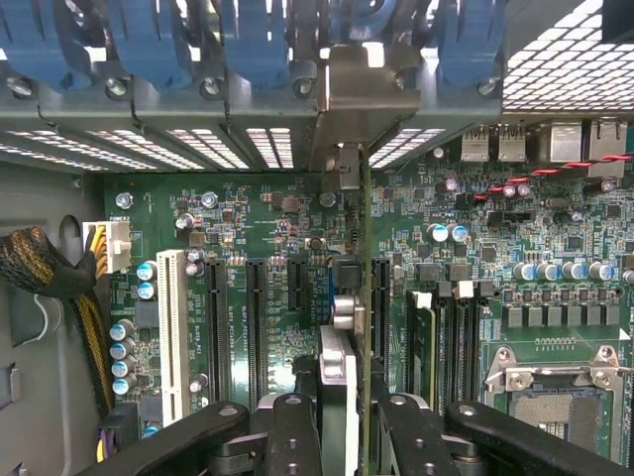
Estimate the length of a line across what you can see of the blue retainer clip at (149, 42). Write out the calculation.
Actual size ≈ 1.2 cm
Edge pixels: (117, 50), (182, 35)
Size in the image = √((182 − 117)² + (50 − 35)²) = 67 px
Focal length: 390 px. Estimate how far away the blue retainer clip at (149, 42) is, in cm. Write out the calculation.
Depth = focal length × actual size ÷ size in the image = 390 × 1.2 ÷ 67 = 7.0 cm
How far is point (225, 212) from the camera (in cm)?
19.4
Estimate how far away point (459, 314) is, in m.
0.199
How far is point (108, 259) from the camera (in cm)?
16.9
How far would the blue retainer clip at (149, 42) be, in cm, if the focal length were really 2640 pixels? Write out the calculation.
Depth = focal length × actual size ÷ size in the image = 2640 × 1.2 ÷ 67 = 47.3 cm
